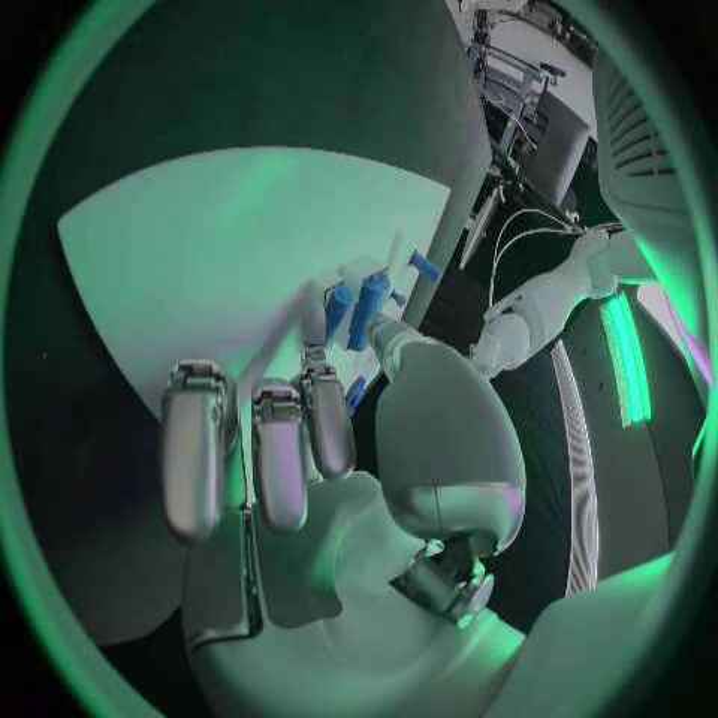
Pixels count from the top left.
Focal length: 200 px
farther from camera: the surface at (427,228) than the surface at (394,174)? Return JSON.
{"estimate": true}
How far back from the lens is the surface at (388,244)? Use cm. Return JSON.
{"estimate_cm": 18.8}
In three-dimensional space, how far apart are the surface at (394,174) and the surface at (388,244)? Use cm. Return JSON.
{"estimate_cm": 5.9}
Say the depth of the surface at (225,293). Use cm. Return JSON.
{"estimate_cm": 8.1}
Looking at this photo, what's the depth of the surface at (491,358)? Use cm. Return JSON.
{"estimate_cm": 32.7}
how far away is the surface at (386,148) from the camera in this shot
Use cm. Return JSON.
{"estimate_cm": 11.3}
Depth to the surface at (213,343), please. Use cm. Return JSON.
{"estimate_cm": 8.8}
